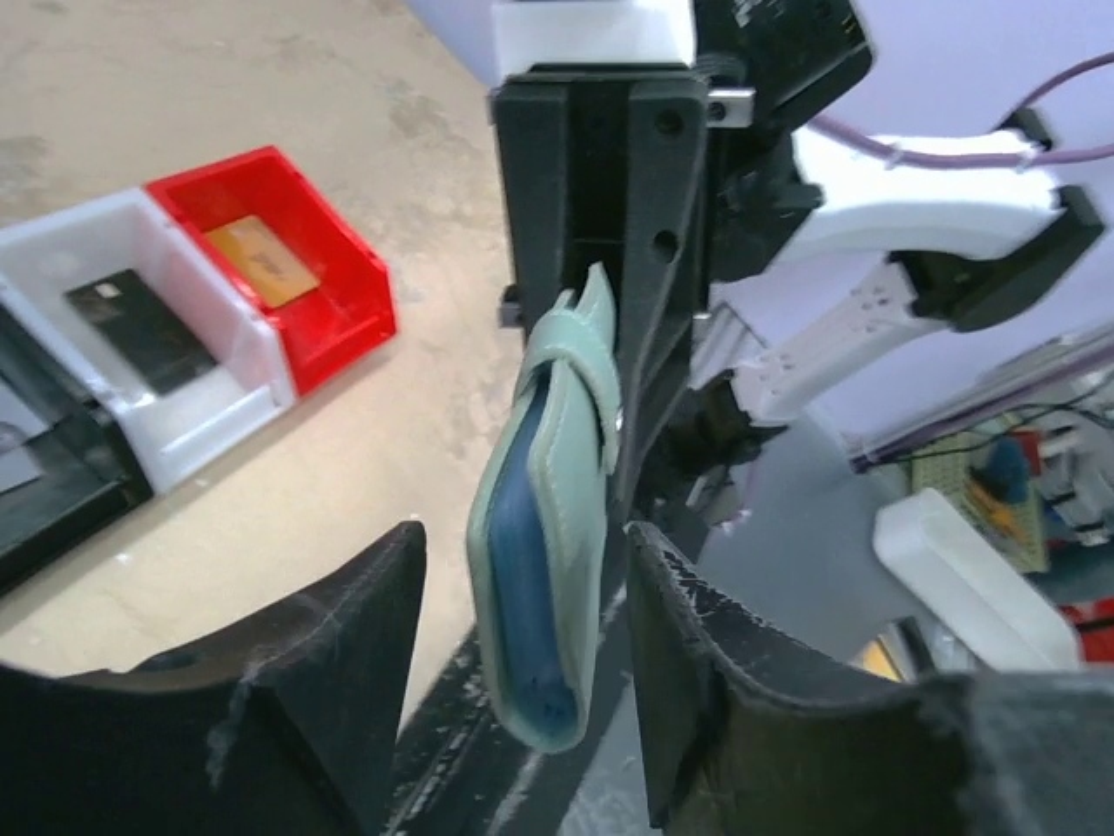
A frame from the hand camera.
Compare the black card @ (117,303) and the red plastic bin @ (331,326). Which is longer in real life? Answer in JSON.
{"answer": "red plastic bin"}

Which side of the image would the thin orange-gold card @ (246,242) move toward on its way to the white plastic bin @ (72,248), the left or the right? Answer in JSON.
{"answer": "left"}

To put the red plastic bin @ (331,326) where the black card @ (117,303) is, should it go right or left in the photo? Answer in JSON.
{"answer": "left"}

